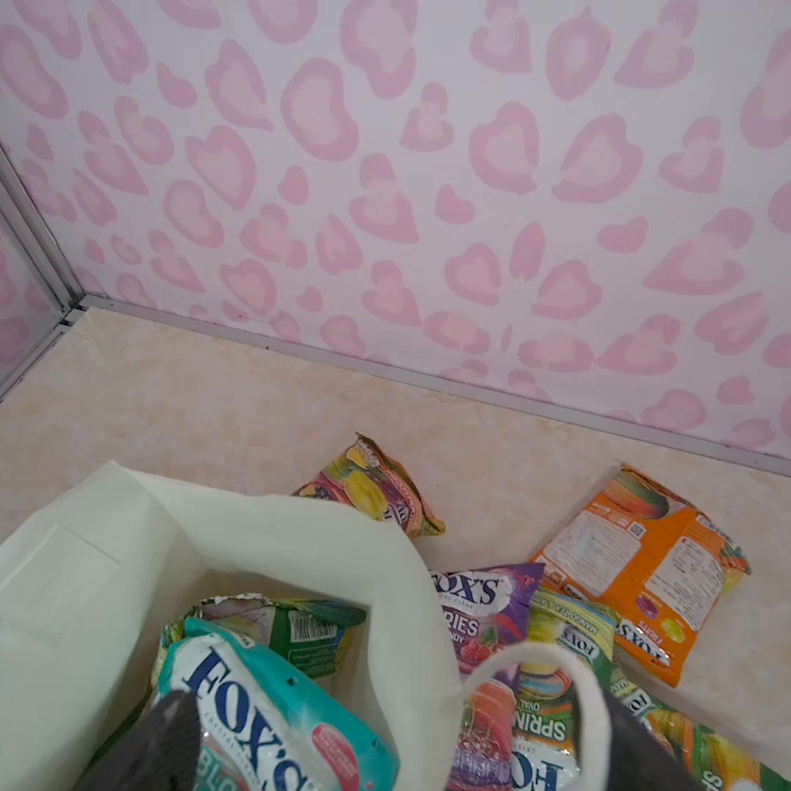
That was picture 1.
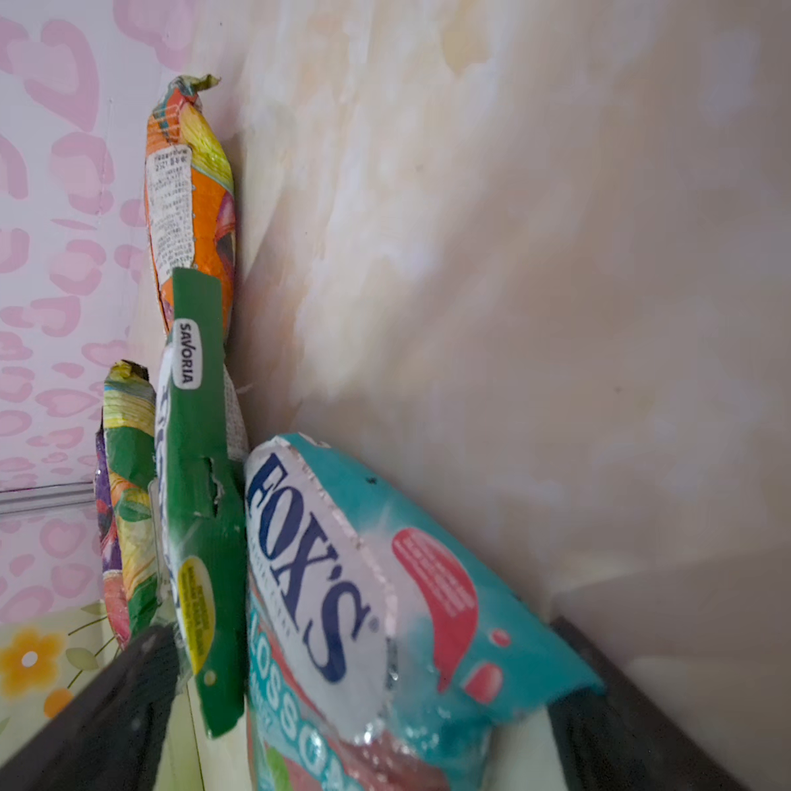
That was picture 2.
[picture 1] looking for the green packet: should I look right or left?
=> Right.
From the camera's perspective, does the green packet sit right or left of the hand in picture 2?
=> Left.
